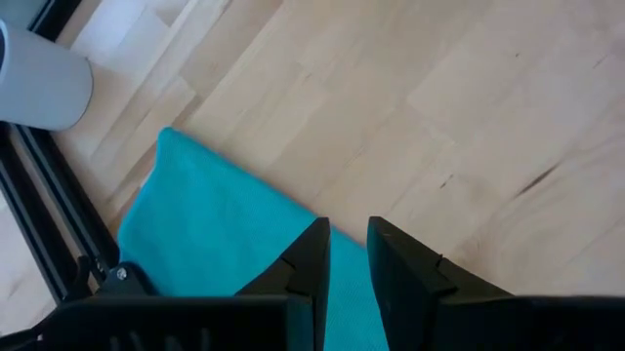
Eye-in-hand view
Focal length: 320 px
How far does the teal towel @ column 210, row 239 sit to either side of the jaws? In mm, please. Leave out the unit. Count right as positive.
-98
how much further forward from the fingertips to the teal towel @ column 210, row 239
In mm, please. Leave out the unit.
133
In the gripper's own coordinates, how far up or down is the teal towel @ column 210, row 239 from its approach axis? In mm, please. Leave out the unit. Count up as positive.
-83
